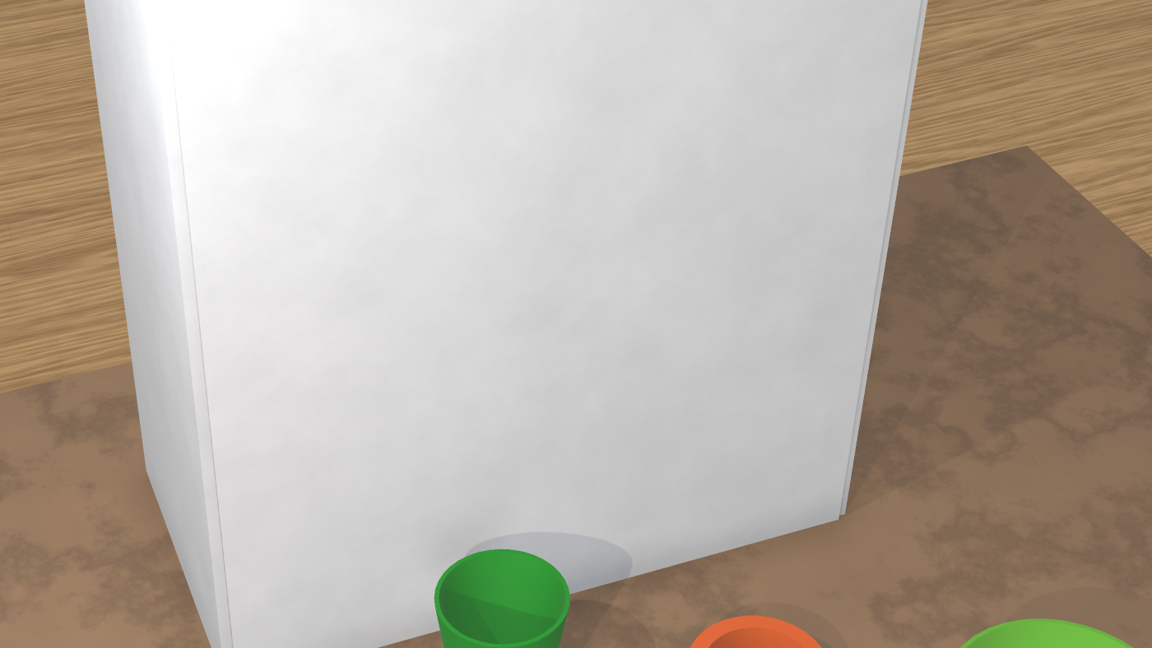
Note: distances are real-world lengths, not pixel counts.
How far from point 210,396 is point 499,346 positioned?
187 mm

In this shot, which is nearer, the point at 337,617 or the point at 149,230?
the point at 149,230

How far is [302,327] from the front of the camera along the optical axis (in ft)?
3.97

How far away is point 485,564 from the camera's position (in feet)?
4.42

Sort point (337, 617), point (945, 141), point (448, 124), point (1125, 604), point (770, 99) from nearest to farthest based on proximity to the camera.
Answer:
point (448, 124)
point (770, 99)
point (337, 617)
point (1125, 604)
point (945, 141)

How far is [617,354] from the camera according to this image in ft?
4.36

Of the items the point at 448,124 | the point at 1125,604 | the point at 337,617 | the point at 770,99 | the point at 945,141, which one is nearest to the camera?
the point at 448,124

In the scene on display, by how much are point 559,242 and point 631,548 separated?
295 millimetres

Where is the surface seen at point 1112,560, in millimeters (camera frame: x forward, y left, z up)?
(1499, -399, -176)

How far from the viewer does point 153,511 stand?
4.937 ft

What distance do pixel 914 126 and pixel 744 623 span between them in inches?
85.63

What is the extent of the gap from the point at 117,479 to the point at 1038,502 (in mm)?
704

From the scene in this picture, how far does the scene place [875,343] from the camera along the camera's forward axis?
1.69 m

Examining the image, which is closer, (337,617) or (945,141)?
(337,617)

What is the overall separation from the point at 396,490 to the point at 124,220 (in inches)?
10.02

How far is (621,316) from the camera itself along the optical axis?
1.31m

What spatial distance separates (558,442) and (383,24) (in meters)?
0.36

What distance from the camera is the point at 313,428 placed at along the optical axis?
4.141 feet

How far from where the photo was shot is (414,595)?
1389 mm

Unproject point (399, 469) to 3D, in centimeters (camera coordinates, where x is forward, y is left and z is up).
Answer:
(131.2, 11.5, -9.4)

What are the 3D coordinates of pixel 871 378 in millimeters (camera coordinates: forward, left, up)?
(1657, -243, -45)

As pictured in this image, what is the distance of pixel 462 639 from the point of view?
1.29 meters
